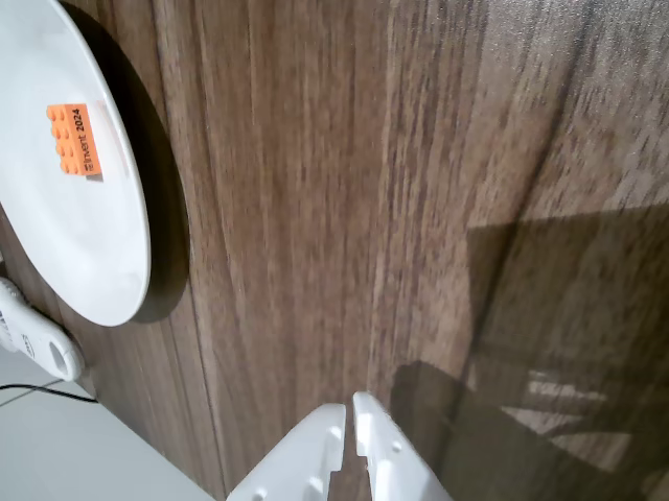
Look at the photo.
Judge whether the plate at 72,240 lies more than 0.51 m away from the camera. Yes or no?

No

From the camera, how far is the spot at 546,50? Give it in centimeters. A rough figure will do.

8 cm

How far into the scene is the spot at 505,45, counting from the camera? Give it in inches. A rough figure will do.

3 in

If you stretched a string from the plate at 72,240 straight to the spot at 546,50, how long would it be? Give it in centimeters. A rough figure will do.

25 cm

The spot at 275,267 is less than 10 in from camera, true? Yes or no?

Yes

